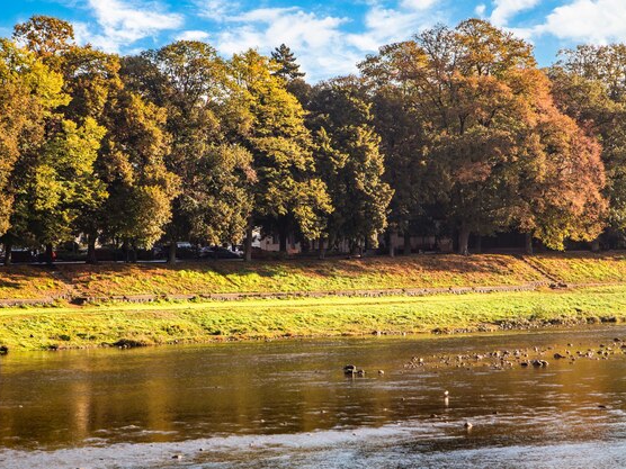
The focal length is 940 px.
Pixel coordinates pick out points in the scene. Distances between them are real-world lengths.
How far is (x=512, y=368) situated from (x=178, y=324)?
2608 cm

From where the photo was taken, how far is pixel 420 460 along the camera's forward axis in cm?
2443

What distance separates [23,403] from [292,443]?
12.5m

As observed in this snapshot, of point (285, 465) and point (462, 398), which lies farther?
point (462, 398)

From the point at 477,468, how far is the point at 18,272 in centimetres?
5423

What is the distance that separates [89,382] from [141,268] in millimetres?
38526

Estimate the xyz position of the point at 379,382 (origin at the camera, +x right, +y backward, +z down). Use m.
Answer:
(2.73, -38.38, 6.07)

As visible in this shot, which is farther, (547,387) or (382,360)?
(382,360)

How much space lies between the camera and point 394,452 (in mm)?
25420

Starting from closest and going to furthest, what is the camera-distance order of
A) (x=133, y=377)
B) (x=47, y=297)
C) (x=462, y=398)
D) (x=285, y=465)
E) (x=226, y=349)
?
(x=285, y=465) < (x=462, y=398) < (x=133, y=377) < (x=226, y=349) < (x=47, y=297)

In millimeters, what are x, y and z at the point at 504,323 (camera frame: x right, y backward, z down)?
(13911, -68073, 6446)

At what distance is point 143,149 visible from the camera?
75.9m

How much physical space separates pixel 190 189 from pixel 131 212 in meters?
7.68

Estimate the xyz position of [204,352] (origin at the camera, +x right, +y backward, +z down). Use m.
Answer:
(-6.00, -52.05, 6.53)

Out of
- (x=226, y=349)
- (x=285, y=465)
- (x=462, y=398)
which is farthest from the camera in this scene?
(x=226, y=349)

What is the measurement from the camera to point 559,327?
66.2 m

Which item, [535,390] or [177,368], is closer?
[535,390]

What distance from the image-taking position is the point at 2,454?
25.9 m

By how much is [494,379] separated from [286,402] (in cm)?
954

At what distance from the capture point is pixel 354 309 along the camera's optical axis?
226 feet

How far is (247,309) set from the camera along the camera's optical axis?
67.2m

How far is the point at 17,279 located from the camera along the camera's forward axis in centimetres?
6918

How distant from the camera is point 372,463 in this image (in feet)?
79.8
